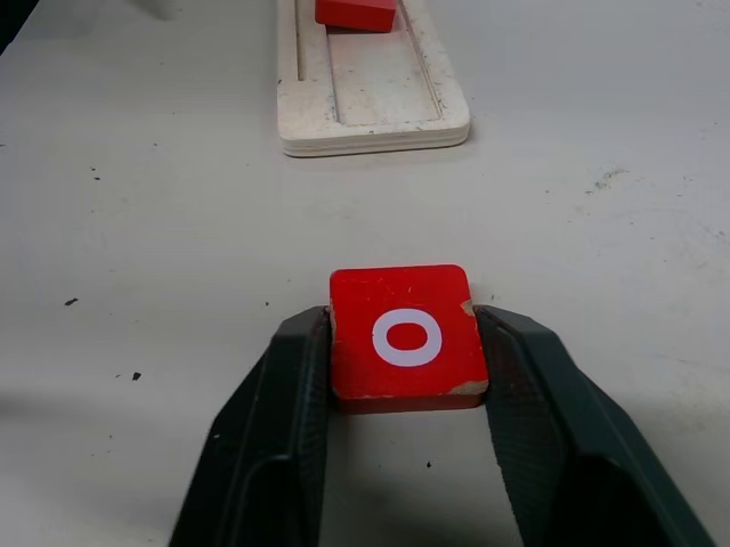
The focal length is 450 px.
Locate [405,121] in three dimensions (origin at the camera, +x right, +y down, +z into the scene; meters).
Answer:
(0.014, -0.047, 0.140)

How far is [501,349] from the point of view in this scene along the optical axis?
3.20 inches

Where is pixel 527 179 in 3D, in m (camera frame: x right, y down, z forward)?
(0.048, -0.027, 0.128)

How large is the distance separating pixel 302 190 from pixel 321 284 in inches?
1.26

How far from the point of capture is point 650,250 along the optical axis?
0.11 metres

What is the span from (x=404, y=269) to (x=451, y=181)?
0.134ft

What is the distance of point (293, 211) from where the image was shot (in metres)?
0.12

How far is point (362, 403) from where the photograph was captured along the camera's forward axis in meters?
0.09

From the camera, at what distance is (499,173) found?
130 mm

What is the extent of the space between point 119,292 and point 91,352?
16 millimetres

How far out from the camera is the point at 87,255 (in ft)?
0.38

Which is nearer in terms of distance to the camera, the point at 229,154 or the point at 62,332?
the point at 62,332

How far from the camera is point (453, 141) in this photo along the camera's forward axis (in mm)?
137

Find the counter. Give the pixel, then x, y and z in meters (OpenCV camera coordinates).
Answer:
(137, 229), at (-0.059, -0.012, 0.120)

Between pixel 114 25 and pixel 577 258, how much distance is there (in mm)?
200

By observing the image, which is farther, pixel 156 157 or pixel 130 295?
pixel 156 157

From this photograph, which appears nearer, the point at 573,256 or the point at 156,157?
the point at 573,256

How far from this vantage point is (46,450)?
0.09 meters
